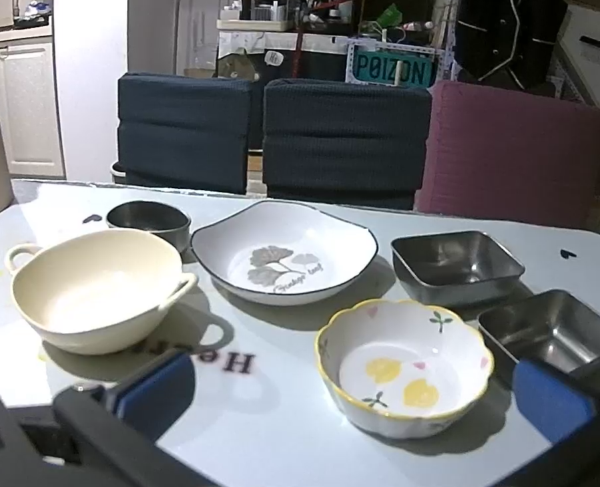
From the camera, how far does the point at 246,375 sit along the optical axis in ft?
1.401

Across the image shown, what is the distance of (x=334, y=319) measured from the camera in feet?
1.355

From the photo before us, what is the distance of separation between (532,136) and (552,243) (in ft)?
4.313

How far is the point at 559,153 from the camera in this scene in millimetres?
1803

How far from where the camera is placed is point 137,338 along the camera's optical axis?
16.56 inches

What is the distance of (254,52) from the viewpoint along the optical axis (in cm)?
204.2

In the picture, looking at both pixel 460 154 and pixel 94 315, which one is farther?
pixel 460 154

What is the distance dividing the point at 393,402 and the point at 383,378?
26 millimetres

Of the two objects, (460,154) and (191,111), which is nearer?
(191,111)

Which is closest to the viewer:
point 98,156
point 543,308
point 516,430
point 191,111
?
point 516,430

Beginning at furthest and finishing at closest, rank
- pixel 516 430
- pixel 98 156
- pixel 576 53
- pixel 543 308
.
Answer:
pixel 98 156
pixel 576 53
pixel 543 308
pixel 516 430

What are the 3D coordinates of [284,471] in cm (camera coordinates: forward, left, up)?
(33.7, 1.5, -16.8)

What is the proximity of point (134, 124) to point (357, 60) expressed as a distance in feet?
3.746

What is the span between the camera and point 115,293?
0.511 meters

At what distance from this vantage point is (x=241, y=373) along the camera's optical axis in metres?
0.429

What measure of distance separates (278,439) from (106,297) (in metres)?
0.258

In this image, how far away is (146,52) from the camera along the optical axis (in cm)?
215.0

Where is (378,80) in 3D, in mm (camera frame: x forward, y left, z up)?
(1971, -319, 686)

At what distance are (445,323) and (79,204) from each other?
1.871 ft

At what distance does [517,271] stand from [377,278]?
161 mm

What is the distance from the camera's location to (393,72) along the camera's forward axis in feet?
6.366

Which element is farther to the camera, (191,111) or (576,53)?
(576,53)

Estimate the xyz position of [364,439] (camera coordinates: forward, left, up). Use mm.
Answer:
(366, -48, -156)
